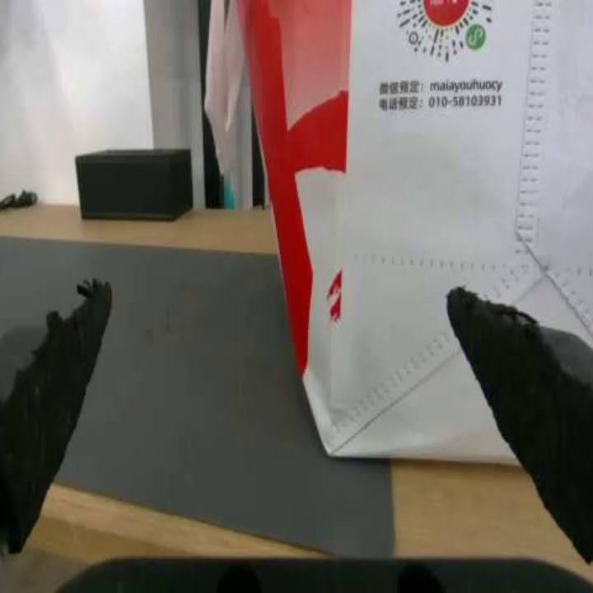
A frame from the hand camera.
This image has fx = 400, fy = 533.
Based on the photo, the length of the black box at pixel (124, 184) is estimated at two hundred twenty-five millimetres.
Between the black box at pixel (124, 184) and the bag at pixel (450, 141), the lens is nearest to the bag.
